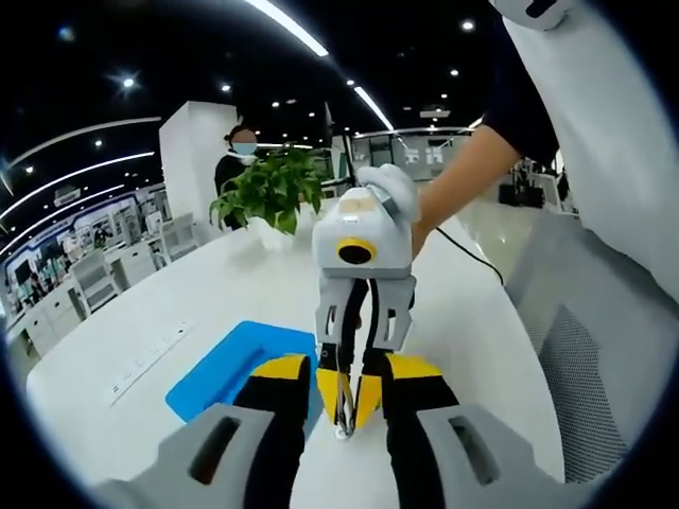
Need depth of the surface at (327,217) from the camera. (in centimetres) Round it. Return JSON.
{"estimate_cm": 15}

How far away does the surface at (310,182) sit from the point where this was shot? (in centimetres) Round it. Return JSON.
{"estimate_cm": 65}

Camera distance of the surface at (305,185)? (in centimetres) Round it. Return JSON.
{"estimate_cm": 64}

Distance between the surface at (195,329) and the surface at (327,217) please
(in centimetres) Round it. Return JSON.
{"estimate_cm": 38}

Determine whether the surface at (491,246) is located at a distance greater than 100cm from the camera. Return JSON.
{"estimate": true}

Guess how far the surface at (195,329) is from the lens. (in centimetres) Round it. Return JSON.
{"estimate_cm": 35}

